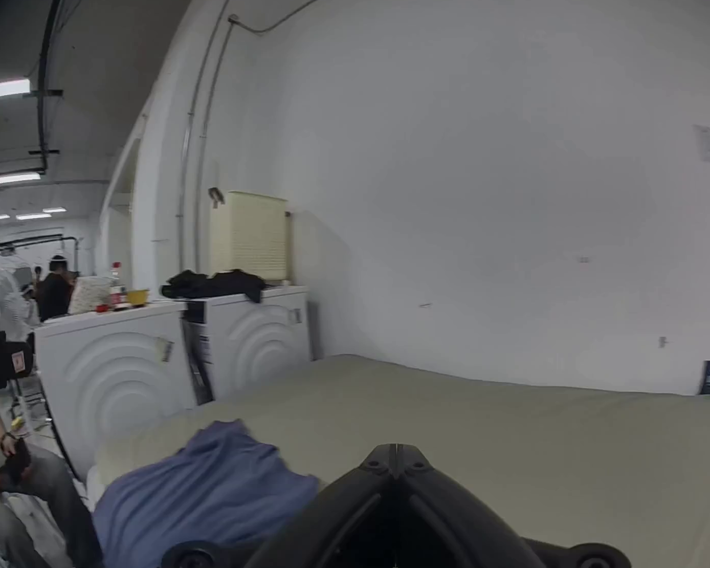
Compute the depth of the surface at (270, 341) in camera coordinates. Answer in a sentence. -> The distance from the camera to the surface at (270, 341) comes out to 126.3 centimeters.
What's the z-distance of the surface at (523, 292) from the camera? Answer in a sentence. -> The surface at (523, 292) lies at roughly 95.8 centimeters from the camera.
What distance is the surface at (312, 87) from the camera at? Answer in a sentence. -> The surface at (312, 87) has a depth from the camera of 159.3 centimeters.
